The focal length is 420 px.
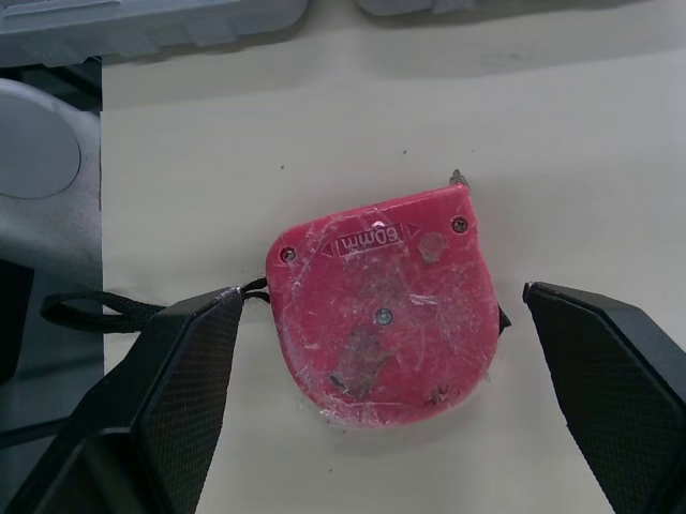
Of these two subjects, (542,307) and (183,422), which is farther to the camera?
(542,307)

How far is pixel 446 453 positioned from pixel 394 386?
1.10 inches

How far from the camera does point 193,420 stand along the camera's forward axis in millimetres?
70

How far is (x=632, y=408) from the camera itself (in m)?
0.07

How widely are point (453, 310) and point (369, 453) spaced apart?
4.7cm

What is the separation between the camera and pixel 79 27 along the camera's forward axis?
4.77 inches

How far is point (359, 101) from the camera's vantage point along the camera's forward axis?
136 millimetres

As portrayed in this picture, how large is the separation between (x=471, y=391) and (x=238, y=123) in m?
0.11

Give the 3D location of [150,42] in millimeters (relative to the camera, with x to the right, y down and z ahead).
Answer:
(-60, -67, 128)

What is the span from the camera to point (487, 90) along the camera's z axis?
13.4cm

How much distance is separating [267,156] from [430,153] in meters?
0.05

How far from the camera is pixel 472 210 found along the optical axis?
0.11m

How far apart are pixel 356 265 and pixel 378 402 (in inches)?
1.38

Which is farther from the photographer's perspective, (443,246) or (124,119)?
(124,119)

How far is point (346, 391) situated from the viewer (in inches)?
4.17

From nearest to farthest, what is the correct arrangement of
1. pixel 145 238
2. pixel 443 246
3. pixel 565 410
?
pixel 565 410
pixel 443 246
pixel 145 238

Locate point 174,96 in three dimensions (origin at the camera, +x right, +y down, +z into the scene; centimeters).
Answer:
(-5.7, -5.5, 14.0)

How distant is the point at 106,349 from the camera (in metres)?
0.13

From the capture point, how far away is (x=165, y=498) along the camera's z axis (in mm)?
61

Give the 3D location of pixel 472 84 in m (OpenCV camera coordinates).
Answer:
(0.041, -0.057, 0.135)

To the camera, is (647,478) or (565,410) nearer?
(647,478)

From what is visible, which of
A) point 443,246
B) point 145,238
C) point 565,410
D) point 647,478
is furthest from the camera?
point 145,238

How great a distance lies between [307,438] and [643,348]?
0.277 ft
